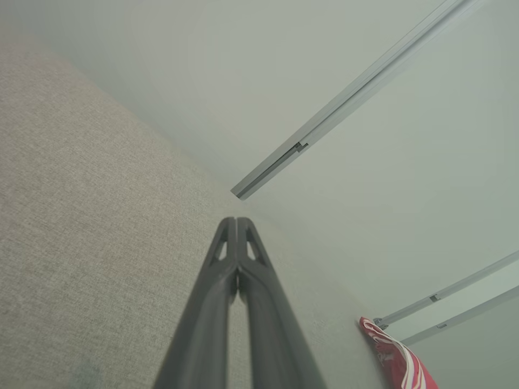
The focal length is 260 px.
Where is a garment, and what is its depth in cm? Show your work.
Location: (396, 359)
Endpoints: (381, 365), (407, 347)
Size in pixels = √((407 − 381)² + (365 − 347)²) = 32 px
True size ≈ 5.9 cm
Depth = focal length × true size ÷ size in pixels = 260 × 5.9 ÷ 32 = 47.9 cm
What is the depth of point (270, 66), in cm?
63.5
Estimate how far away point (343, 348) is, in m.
0.41
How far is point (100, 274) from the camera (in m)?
0.19
